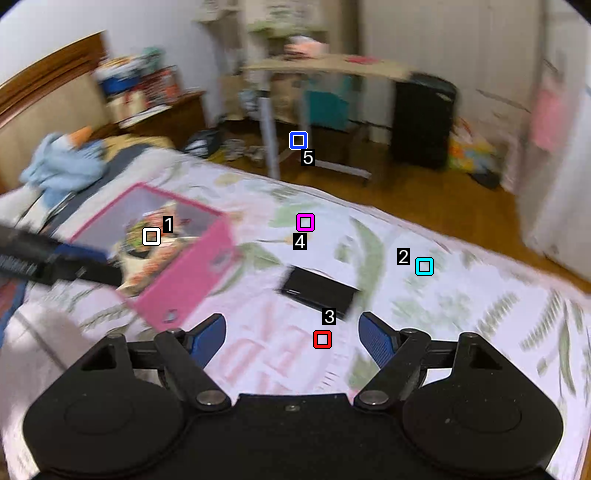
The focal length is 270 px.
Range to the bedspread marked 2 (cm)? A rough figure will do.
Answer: 45 centimeters
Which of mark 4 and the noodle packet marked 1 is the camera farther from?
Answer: mark 4
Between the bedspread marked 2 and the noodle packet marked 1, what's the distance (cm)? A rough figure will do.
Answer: 46 centimeters
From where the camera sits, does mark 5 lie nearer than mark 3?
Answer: nope
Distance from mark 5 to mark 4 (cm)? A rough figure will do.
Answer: 94 centimeters
